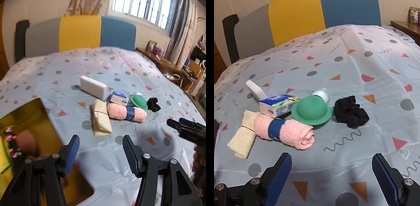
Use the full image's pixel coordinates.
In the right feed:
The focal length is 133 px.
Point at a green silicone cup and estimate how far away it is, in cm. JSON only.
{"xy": [312, 109], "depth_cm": 23.0}
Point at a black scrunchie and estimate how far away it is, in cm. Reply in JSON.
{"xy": [351, 112], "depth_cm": 23.2}
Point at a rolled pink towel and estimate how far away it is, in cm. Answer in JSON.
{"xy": [289, 132], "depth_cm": 20.5}
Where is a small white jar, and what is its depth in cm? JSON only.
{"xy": [323, 93], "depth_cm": 25.8}
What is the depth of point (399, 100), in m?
0.243
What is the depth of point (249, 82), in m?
0.291
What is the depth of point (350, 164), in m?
0.190
